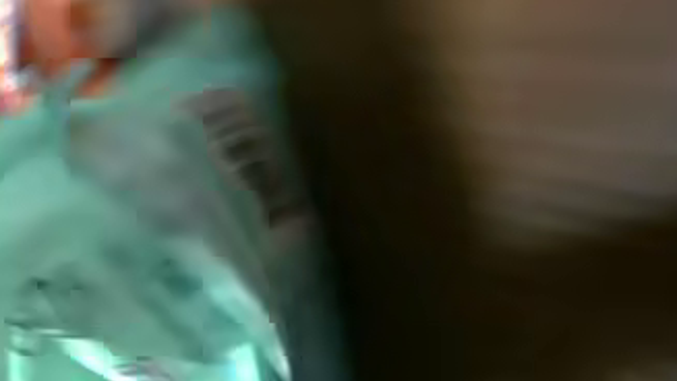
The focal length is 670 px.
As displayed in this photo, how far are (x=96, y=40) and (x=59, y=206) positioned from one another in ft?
0.271

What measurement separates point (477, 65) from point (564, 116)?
0.038ft

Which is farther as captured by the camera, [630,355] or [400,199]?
[400,199]

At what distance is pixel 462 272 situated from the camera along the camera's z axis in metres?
0.087

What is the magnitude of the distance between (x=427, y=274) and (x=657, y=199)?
3.5 cm

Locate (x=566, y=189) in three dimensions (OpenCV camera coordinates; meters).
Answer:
(0.023, 0.000, 0.071)

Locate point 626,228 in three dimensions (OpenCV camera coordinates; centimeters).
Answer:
(2.7, 0.4, 6.7)

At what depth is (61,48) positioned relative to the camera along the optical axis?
172 mm

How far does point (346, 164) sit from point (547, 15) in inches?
1.59

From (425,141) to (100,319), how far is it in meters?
0.053

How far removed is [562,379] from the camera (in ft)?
0.259

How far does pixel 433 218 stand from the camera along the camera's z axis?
89mm

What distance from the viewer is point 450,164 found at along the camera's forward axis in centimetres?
8.4

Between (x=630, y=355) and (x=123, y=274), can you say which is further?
(x=123, y=274)

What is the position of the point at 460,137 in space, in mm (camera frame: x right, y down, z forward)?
(14, -6, 80)

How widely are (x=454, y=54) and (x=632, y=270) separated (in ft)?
0.096

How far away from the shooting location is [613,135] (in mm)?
65

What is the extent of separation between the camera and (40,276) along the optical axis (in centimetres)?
9.6

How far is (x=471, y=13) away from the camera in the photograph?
0.074 meters

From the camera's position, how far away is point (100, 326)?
0.095 metres

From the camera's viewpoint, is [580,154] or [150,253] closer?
[580,154]
